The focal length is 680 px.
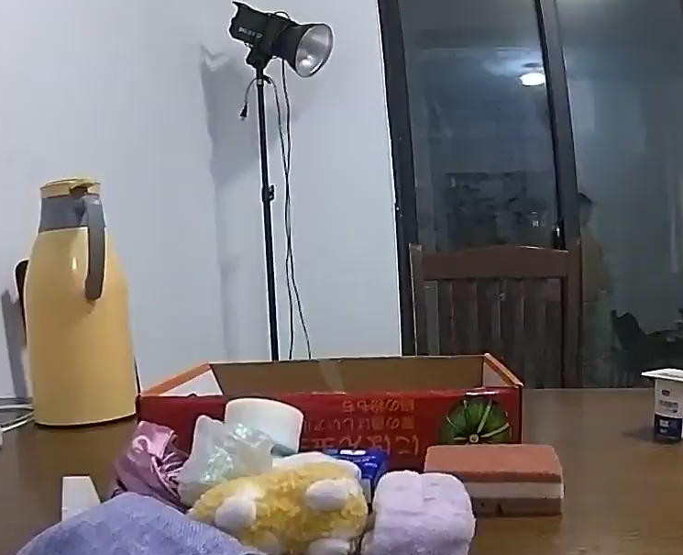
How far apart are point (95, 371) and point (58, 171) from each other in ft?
2.31

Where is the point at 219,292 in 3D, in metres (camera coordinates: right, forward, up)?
(-0.417, 2.315, -0.047)

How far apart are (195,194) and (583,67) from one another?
1431 millimetres

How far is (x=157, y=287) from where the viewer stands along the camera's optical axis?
1811 mm

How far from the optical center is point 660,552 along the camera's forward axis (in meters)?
0.35

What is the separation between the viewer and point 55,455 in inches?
25.39

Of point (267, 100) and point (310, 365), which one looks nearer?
point (310, 365)

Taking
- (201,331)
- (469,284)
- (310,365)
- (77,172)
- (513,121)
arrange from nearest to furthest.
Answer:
(310,365), (77,172), (469,284), (201,331), (513,121)

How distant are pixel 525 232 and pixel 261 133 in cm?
95.8

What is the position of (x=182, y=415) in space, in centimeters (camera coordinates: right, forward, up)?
(-13.6, 56.5, -11.7)

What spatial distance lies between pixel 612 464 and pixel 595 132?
199.8cm

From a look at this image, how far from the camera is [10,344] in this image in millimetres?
1121

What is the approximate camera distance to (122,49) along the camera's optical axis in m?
1.65

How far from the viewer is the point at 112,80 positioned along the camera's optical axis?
1599 millimetres

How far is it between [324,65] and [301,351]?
0.99m

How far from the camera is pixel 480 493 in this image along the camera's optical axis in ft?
1.44

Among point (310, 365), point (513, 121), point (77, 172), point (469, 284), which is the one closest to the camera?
point (310, 365)

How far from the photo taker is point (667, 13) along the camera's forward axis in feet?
7.25

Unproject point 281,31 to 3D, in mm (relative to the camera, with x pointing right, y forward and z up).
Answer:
(-169, 2013, 769)

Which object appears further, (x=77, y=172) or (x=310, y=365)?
(x=77, y=172)

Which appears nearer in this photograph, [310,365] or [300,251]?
[310,365]

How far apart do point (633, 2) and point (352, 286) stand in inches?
59.59

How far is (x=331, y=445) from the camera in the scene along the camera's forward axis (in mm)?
548
